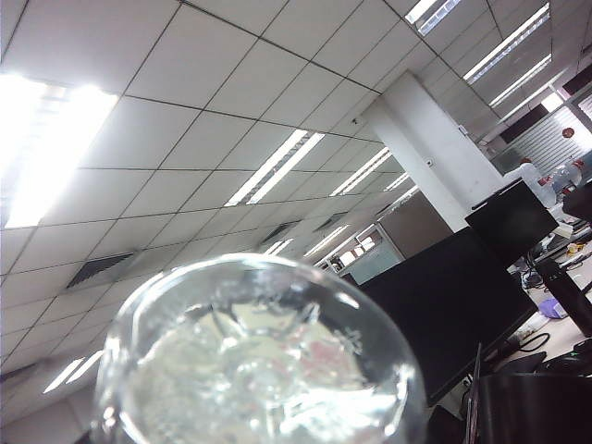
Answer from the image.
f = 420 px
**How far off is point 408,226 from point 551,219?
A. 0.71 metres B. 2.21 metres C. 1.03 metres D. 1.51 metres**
D

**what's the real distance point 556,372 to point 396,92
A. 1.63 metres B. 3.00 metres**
B

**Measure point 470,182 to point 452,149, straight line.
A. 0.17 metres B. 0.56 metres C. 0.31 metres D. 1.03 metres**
C

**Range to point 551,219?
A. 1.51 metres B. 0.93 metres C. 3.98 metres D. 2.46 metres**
D

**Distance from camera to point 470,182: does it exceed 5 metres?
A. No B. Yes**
A

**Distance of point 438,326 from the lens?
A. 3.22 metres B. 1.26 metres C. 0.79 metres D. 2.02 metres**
B

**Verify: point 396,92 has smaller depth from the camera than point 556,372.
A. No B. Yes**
A

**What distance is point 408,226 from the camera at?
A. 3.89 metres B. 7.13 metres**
A

